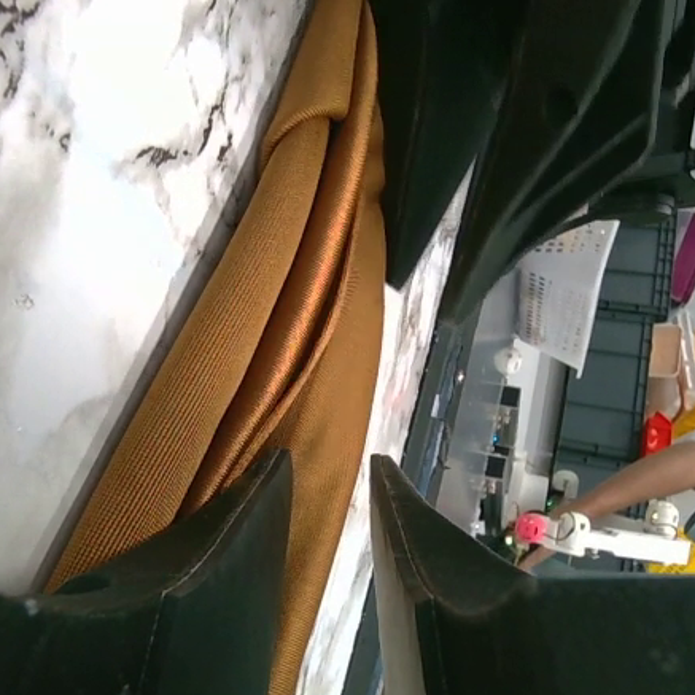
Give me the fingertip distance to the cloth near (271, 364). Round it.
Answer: 3 cm
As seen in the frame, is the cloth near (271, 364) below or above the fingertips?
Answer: above
